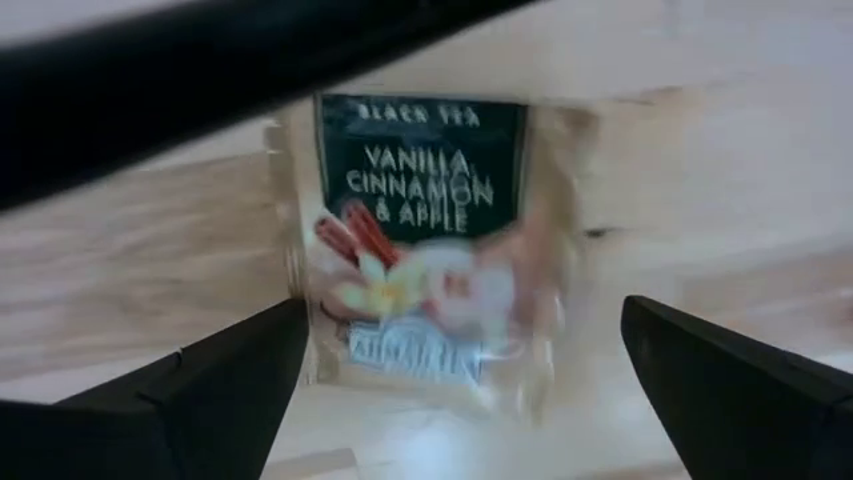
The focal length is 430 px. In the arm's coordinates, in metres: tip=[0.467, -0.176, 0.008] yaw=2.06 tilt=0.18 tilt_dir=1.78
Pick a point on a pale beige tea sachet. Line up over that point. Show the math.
Pale beige tea sachet: pixel (420, 240)
Going straight down, the gripper lands at: (464, 310)
Gap right in the picture ≈ -0.012 m
Gap up in the picture ≈ 0.021 m
Picture right, in the arm's axes = (cos(yaw), sin(yaw)) = (cos(2.06), sin(2.06)) = (-0.470, 0.883)
Picture up, in the arm's axes = (-sin(yaw), cos(yaw)) = (-0.883, -0.470)
Move = gap right × picture right + gap up × picture up = -0.012 × (-0.470, 0.883) + 0.021 × (-0.883, -0.470) = (-0.013, -0.020) m
Target = tip + move = (0.467, -0.176) + (-0.013, -0.020) = (0.454, -0.196) m
Distance to move = √((-0.013)² + (-0.020)²) = 0.024 m
Lined up to begin with (within 0.02 m)? 0.024 ≥ 0.02, so no
